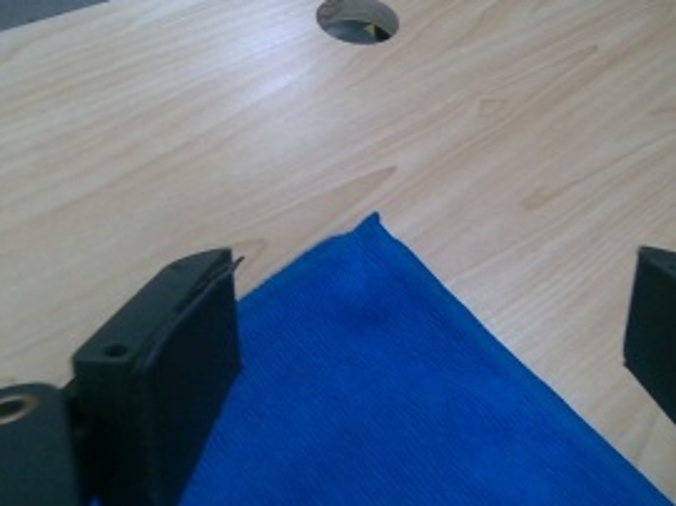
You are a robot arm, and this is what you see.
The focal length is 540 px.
Camera distance of the spot at (26, 243)?
Options: 0.349 m | 0.218 m
0.218 m
How far away from the viewer does the spot at (594, 140) sit?
Options: 0.276 m | 0.393 m
0.276 m
Would you say the spot at (367, 163) or the spot at (525, 355) is farther from the camera?
Options: the spot at (525, 355) | the spot at (367, 163)
the spot at (367, 163)
